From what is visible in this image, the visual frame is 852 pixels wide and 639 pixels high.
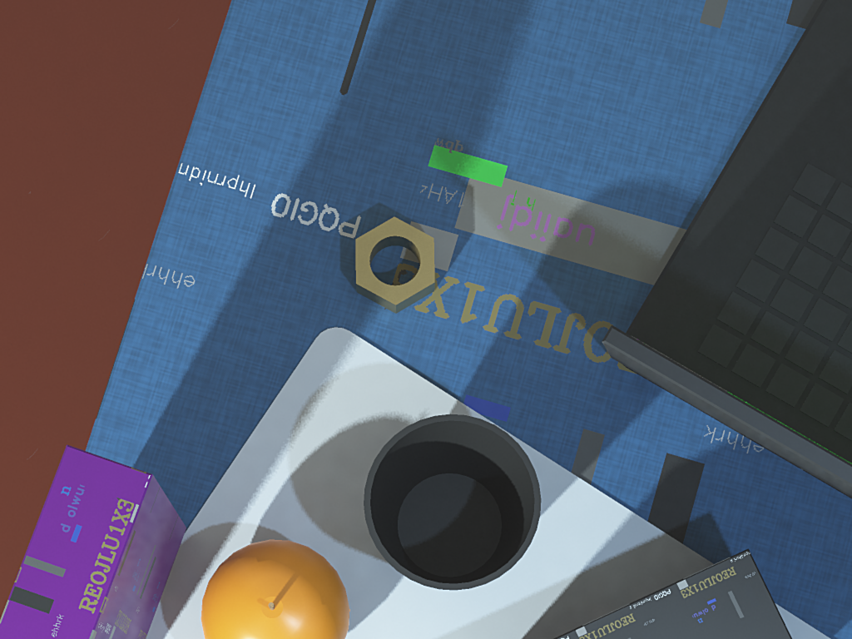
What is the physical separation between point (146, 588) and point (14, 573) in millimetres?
876

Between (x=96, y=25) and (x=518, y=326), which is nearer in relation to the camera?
(x=518, y=326)

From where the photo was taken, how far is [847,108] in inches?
51.96

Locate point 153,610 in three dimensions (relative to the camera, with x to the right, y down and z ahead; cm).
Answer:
(-13.0, 13.9, 126.5)

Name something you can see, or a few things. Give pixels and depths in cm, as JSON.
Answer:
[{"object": "nut", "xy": [382, 240], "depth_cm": 129.9}]

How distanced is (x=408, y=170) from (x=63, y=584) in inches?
12.66

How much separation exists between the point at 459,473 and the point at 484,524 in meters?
0.027

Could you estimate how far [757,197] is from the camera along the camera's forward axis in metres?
1.310

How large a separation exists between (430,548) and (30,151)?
946 mm

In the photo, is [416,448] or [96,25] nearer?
[416,448]

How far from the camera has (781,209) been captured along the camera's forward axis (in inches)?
51.49

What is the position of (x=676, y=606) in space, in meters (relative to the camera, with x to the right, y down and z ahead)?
(0.114, 0.130, 1.199)

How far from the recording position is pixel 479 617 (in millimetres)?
1277

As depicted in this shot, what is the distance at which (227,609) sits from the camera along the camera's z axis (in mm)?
1218

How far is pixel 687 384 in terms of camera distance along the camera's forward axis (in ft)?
3.571

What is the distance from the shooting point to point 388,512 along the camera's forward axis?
1253 mm

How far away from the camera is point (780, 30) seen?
52.78 inches

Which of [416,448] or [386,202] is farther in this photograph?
[386,202]
